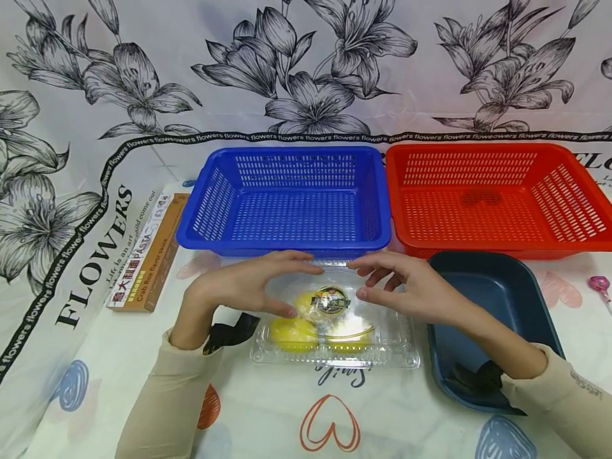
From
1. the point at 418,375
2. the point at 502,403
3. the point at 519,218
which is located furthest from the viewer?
the point at 519,218

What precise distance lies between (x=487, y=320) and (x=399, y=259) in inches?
4.44

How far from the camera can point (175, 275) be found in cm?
56.9

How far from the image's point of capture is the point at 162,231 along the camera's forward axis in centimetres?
59.1

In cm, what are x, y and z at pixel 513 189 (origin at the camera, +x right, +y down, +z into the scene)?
(44.7, -9.5, 62.2)

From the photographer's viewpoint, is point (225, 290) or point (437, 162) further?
point (437, 162)

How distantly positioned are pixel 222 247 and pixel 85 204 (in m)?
0.225

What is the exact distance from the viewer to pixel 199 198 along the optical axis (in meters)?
0.543

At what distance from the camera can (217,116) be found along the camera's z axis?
1.835 ft

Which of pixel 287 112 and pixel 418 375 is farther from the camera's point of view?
pixel 287 112

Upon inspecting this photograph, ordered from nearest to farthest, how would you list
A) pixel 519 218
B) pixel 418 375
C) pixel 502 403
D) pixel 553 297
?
pixel 502 403 < pixel 418 375 < pixel 553 297 < pixel 519 218

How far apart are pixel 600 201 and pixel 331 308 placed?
482 mm

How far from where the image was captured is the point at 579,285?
487 mm

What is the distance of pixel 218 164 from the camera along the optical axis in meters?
0.618

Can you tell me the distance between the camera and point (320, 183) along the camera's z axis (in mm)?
663

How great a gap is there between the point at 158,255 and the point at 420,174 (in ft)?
1.802

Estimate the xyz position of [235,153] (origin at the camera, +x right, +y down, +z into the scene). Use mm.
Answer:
(-145, -176, 629)

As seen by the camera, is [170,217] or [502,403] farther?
[170,217]

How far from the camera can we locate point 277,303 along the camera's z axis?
15.22 inches

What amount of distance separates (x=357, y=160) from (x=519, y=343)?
0.442m

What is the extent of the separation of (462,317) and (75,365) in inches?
22.21

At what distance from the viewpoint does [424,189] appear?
25.32 inches

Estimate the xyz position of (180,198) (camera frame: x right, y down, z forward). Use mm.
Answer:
(-268, -74, 652)
